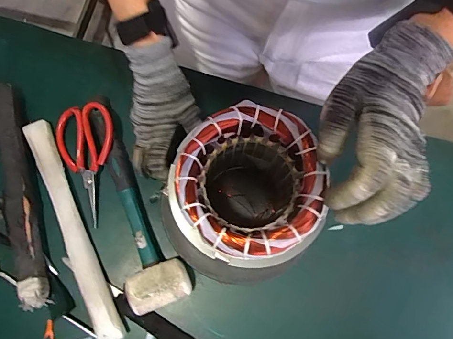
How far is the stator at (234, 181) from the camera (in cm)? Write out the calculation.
Endpoints: (244, 99), (244, 284)
Real size ≈ 19.5 cm
Apparent size = 284 − 99 = 185 px
Focal length ≈ 350 px
Depth = focal length × real size / apparent size = 350 × 19.5 / 185 = 36.9 cm
